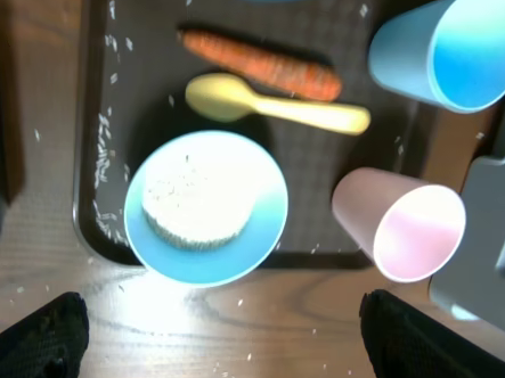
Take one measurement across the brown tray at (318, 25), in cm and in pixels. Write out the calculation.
Physical span ≈ 30.6 cm
Opposite edges: (79, 115), (433, 122)
Span in pixels = √((433 − 79)² + (122 − 115)²) = 354 px
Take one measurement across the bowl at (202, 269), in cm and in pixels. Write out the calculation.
Physical span ≈ 11.8 cm
Opposite edges: (181, 281), (231, 133)
Span in pixels = √((231 − 181)² + (281 − 133)²) = 156 px
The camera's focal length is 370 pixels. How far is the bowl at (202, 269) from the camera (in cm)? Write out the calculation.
Depth = focal length × physical span ÷ span in pixels = 370 × 11.8 ÷ 156 = 28.0 cm
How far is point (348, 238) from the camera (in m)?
0.358
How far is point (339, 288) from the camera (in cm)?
37.8
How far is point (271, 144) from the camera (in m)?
0.310
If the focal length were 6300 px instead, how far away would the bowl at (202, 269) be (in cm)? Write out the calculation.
Depth = focal length × physical span ÷ span in pixels = 6300 × 11.8 ÷ 156 = 476.5 cm
